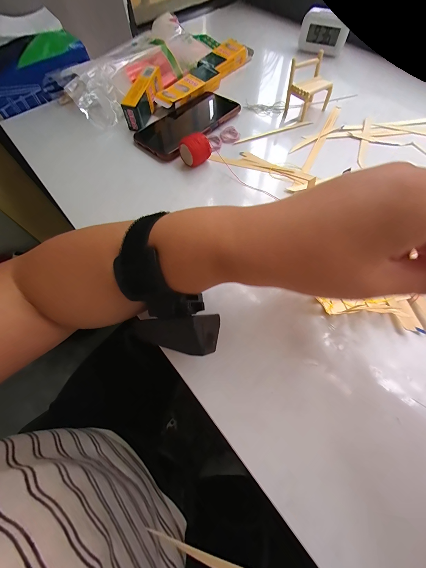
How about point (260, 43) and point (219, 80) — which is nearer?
point (219, 80)

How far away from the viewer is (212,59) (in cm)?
41.5

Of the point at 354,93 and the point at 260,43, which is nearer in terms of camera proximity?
the point at 354,93

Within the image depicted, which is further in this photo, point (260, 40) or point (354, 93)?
point (260, 40)

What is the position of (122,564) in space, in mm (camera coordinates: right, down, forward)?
(-84, 262, 214)

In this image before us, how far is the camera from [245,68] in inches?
17.53

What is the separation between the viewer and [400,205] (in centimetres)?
9.4

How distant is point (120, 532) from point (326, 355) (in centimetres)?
27.9

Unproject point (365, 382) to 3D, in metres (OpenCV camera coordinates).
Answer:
(0.132, 0.085, 0.198)

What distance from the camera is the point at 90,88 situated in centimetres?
34.1

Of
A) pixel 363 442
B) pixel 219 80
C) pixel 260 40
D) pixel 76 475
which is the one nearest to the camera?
pixel 363 442

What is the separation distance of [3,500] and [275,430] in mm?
222

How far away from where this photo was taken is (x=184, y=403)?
1.506ft

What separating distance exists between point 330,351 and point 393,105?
1.456 ft

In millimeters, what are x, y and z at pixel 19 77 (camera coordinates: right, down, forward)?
(-292, -312, 346)

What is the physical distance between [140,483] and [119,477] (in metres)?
0.044

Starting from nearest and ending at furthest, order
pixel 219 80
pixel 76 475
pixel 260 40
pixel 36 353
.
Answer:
pixel 36 353, pixel 76 475, pixel 219 80, pixel 260 40

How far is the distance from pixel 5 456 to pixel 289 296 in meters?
0.320

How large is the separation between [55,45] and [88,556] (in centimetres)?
64.8

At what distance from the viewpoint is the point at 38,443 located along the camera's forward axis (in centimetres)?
26.4

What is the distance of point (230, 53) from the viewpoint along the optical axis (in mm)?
406

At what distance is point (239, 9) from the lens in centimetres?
56.4

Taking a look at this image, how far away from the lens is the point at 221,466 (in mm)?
401
